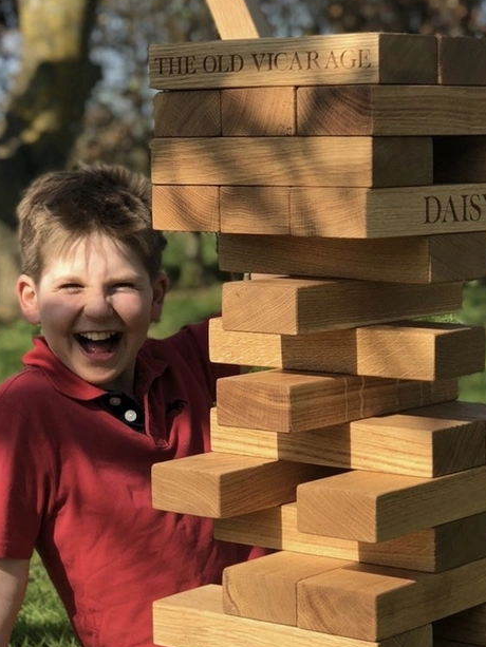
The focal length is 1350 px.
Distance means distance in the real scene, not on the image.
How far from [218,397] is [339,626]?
0.46m

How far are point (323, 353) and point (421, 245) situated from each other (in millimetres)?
258

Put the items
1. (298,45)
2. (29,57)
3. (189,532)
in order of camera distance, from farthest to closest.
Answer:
(29,57)
(189,532)
(298,45)

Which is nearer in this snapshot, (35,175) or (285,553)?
(285,553)

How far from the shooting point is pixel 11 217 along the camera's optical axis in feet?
30.2

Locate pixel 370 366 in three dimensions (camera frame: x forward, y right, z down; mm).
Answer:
(2340, 220, 75)

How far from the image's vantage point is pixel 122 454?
2.98m

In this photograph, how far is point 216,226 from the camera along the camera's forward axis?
2.37 metres

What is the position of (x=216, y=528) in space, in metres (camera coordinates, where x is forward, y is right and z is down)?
(2.53, -0.05, 0.38)

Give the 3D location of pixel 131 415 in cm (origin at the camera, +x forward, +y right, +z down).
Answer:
(305, -25, 21)

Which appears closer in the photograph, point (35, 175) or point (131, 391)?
point (131, 391)

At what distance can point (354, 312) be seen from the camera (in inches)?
92.8

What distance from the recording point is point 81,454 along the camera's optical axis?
9.65ft

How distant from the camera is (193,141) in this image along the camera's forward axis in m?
2.37

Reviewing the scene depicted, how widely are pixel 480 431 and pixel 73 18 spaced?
705 cm

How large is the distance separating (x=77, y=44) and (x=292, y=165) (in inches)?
276

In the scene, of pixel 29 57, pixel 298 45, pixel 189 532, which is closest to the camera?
pixel 298 45

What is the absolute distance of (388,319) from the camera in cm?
241

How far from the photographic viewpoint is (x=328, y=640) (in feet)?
7.36

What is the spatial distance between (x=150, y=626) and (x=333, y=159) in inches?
49.9

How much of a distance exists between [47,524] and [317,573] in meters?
0.85

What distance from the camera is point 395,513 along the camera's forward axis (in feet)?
7.17
